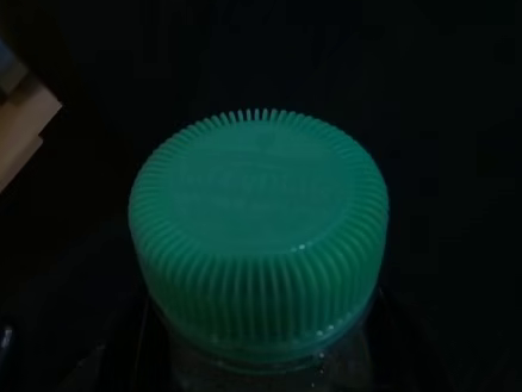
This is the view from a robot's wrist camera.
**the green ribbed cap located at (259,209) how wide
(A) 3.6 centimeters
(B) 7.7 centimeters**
(A)

